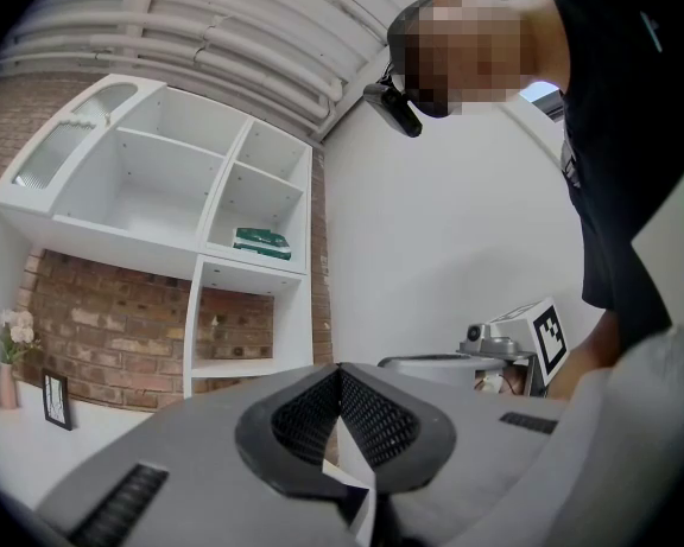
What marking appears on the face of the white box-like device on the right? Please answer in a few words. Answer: A black-and-white blocky square marker
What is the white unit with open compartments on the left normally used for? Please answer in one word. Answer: Storage
How far off is the green packet at pixel (261, 243) from whoever took this picture (cm)? No need to be exact. Answer: 47
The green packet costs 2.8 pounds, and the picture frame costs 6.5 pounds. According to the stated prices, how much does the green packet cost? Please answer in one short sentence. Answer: The green packet costs 2.8 pounds.
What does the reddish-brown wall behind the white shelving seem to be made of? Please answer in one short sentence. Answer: The wall seems to be made of bricks.
How far is pixel (481, 281) from me, looking through this camera (cm)? No need to be exact. Answer: 45
